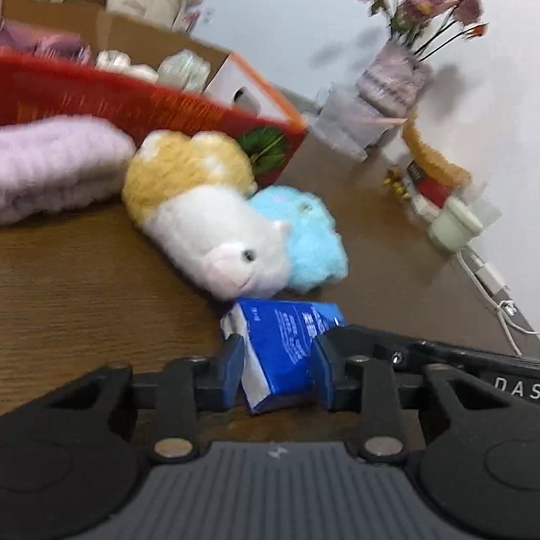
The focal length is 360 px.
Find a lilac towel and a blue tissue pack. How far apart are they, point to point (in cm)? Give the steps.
Lilac towel: pixel (63, 162), depth: about 16.3 cm
Blue tissue pack: pixel (277, 332), depth: about 17.4 cm
Difference across the image: about 14.4 cm
Depth difference = 17.4 - 16.3 = 1.1 cm
Distance = sqrt(difference across the image^2 + depth difference^2) = sqrt(14.4^2 + 1.1^2) = 14.4 cm
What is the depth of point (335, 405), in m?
0.100
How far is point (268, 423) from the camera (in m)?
0.167
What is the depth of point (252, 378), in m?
0.158
